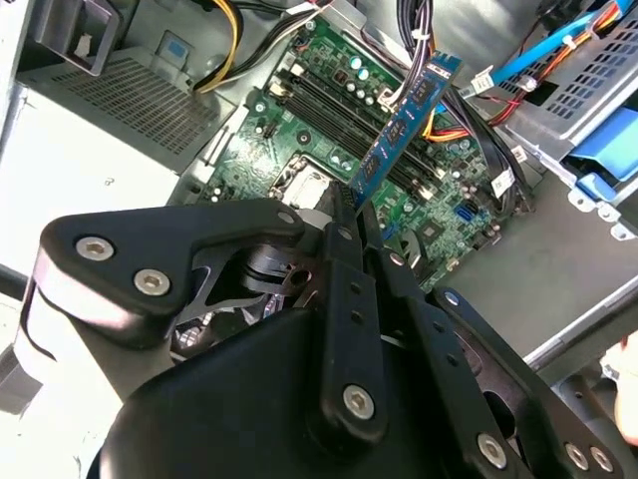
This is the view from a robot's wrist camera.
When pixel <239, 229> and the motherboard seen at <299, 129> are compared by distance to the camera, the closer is pixel <239, 229>.
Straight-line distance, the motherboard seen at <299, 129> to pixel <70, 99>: 175 millimeters.
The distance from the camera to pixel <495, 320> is 318 millimeters.
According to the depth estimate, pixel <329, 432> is 62 millimeters from the camera.
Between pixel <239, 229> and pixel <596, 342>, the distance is 231 millimeters.
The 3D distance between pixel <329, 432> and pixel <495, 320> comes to 295 millimeters.
